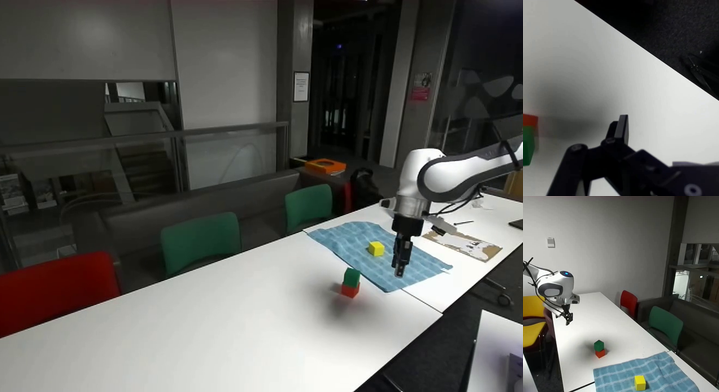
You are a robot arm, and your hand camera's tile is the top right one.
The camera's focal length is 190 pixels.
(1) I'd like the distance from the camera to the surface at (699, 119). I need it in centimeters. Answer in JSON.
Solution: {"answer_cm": 50.1}
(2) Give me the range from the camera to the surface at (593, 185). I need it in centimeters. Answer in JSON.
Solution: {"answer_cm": 51.3}
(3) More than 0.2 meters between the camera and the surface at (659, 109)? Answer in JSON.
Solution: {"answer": true}
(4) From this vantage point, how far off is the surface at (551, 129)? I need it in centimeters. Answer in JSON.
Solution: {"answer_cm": 42.5}
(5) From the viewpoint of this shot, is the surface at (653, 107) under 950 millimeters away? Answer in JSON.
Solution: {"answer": true}
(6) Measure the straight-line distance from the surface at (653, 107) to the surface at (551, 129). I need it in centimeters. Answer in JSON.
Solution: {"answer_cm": 23.4}
